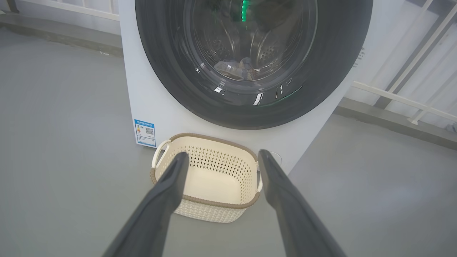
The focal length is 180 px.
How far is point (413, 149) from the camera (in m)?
1.110
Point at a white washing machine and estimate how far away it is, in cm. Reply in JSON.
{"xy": [297, 47], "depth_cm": 39.8}
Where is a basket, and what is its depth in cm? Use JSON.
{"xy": [221, 188], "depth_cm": 56.6}
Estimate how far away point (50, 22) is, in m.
1.107
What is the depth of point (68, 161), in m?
0.512
